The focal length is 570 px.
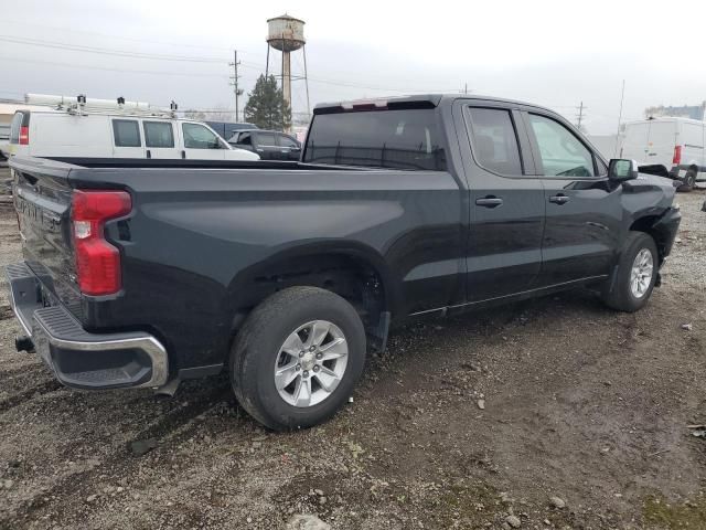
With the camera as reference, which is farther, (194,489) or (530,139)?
(530,139)

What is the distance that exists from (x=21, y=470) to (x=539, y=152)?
12.7 feet

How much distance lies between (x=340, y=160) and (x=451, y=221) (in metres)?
1.22

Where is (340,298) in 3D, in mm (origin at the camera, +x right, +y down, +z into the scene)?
(-71, 189, 3201)

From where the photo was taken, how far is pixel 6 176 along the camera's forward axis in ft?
57.8

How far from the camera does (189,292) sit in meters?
2.69

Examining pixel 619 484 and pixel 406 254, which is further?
pixel 406 254

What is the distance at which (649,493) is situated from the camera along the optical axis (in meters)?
2.74

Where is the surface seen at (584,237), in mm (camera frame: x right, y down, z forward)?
(1892, -221, 4676)

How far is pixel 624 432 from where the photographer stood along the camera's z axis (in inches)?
129

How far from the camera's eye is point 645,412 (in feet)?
11.6

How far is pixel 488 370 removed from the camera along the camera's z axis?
411 cm

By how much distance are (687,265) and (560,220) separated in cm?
444

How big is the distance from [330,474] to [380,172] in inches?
66.1

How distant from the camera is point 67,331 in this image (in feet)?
8.46

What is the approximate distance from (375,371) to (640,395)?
176cm

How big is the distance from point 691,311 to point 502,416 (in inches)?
129

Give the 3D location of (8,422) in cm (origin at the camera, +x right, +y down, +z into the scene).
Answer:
(-193, 88, 320)

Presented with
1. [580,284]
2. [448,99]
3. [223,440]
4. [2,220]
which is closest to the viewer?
[223,440]

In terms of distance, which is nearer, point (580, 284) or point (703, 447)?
point (703, 447)

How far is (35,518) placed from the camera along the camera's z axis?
7.99 ft

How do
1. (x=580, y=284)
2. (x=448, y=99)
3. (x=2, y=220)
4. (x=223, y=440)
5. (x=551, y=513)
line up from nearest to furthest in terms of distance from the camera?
(x=551, y=513) → (x=223, y=440) → (x=448, y=99) → (x=580, y=284) → (x=2, y=220)

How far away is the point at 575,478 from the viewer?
9.28 ft
